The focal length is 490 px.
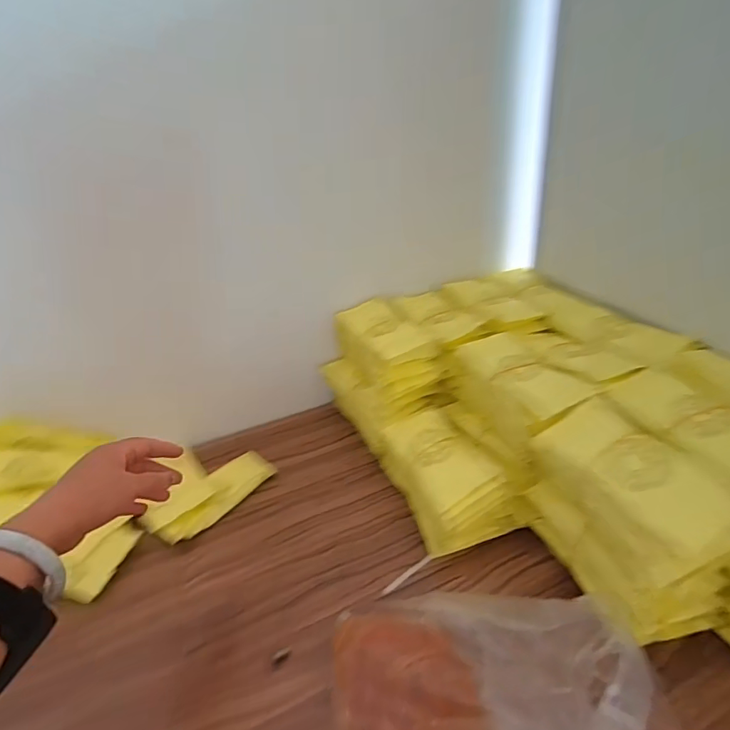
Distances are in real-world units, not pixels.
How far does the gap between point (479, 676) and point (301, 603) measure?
0.213 m

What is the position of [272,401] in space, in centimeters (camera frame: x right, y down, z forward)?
(-17.0, 6.6, 89.9)

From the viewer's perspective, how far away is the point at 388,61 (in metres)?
0.722

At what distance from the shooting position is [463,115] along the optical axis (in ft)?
2.483

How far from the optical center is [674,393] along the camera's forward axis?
515mm

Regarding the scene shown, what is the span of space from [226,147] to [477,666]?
81.9 centimetres

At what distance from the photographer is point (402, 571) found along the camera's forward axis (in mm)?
557

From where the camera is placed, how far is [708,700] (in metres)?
0.462

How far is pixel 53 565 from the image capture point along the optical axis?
13.83 inches

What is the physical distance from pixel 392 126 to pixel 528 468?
21.95 inches

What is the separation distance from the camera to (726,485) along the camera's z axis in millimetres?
411

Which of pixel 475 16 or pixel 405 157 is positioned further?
pixel 405 157

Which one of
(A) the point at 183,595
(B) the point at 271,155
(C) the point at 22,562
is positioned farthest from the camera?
(B) the point at 271,155

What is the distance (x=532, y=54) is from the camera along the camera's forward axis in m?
0.701

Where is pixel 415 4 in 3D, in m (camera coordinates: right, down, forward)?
(0.071, -0.503, 0.681)

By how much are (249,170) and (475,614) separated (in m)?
0.737

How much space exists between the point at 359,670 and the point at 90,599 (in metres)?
0.313

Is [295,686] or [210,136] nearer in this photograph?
[295,686]

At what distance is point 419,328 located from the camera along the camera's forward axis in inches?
27.64

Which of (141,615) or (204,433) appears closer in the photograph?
(141,615)

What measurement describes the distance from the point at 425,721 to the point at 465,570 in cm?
17.4

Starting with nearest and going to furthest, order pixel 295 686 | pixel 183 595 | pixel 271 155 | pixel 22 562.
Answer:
pixel 22 562 → pixel 295 686 → pixel 183 595 → pixel 271 155

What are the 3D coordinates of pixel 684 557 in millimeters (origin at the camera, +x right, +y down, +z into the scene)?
(257, 155, 392)
